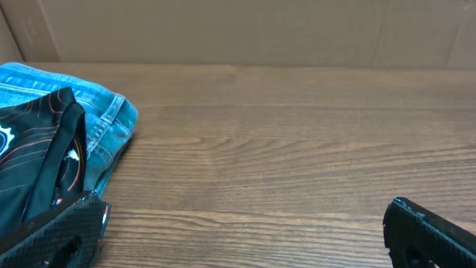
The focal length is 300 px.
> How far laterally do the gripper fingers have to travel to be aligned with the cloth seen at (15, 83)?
Left by 26.0 cm
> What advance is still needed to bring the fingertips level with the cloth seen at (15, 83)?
23.8 cm
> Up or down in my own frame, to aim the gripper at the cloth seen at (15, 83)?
Down
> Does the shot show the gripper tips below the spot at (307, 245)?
No
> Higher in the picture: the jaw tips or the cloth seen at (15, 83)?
The cloth seen at (15, 83)
